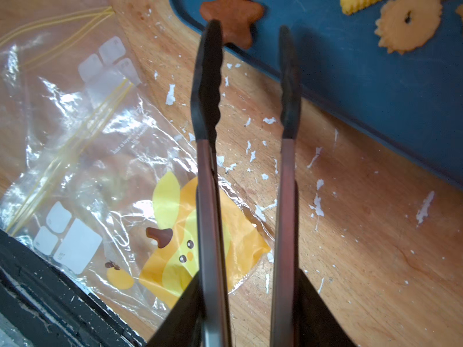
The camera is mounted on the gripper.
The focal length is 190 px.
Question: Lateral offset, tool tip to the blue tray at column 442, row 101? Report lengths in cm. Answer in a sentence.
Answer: The side-to-side move that centers the gripper on the blue tray at column 442, row 101 is 16 centimetres right.

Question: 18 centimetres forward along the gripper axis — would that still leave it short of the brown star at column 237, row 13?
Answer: No.

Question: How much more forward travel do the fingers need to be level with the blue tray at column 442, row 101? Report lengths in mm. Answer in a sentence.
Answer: Looking down the gripper's axis, the fingertips are behind the blue tray at column 442, row 101 by 103 millimetres.

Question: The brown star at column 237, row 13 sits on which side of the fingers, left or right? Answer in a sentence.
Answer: With the gripper as reference, the brown star at column 237, row 13 sits to the left.

